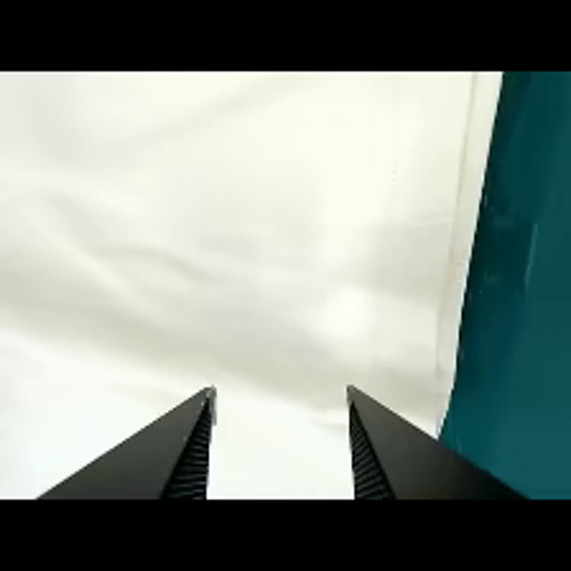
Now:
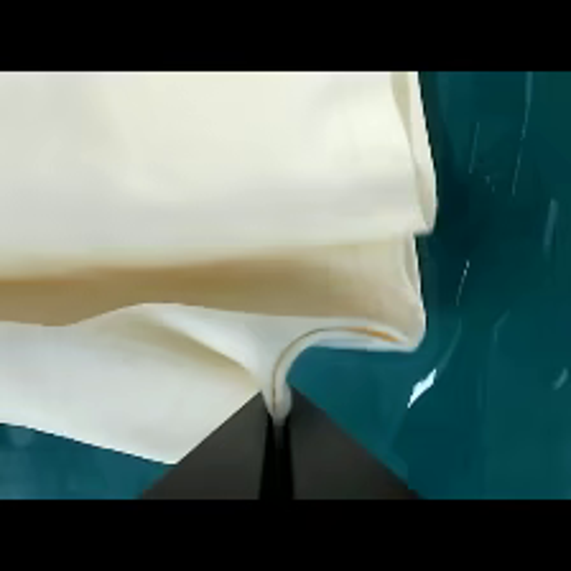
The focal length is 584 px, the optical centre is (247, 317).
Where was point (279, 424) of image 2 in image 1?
on the gripper
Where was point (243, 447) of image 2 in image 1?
on the gripper
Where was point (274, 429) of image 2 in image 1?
on the gripper
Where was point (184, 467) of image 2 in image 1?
on the gripper
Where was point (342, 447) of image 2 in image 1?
on the gripper
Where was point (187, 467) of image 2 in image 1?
on the gripper
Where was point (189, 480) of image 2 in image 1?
on the gripper
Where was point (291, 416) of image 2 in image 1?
on the gripper
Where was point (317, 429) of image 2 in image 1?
on the gripper
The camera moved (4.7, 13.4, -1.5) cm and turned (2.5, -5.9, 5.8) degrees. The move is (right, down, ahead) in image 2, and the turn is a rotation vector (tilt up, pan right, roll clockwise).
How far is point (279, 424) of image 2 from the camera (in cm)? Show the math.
Same point in image 1: it moves with the camera, so can't triangulate
Estimated depth ≈ 14.2 cm
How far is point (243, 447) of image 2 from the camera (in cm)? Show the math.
Same point in image 1: it moves with the camera, so can't triangulate
Estimated depth ≈ 12.6 cm
